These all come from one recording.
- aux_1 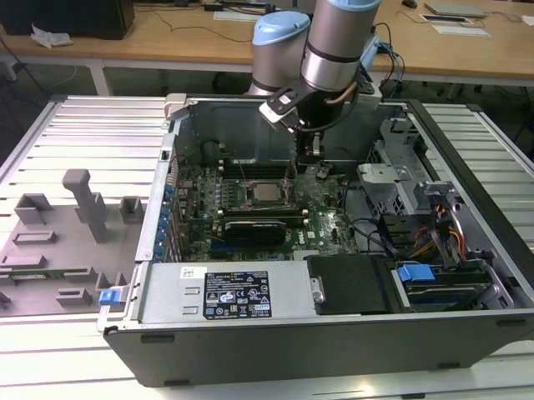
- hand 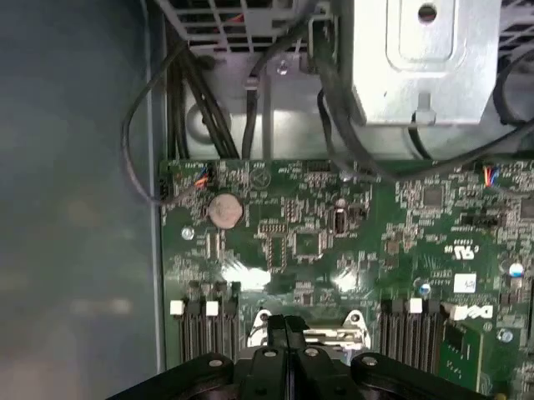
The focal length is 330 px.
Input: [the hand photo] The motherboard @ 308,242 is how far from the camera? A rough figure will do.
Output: Close to 0.20 m.
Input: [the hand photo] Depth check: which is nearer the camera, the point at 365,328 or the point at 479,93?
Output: That's the point at 479,93.
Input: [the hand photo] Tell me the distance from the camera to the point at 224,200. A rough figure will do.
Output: It's roughly 0.19 m from the lens.
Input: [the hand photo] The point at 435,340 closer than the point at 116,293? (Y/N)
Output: N
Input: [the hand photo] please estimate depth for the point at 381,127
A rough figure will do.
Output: It's roughly 0.12 m from the lens.
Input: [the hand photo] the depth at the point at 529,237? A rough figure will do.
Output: About 0.20 m from the camera.
